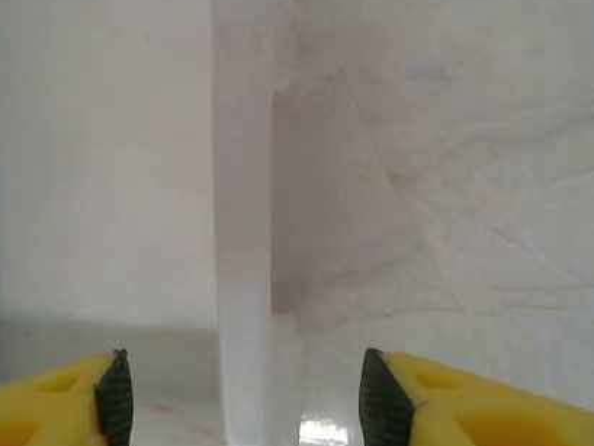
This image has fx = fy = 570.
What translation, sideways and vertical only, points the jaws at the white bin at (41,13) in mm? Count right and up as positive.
-66, 36
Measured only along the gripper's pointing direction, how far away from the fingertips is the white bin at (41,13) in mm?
121
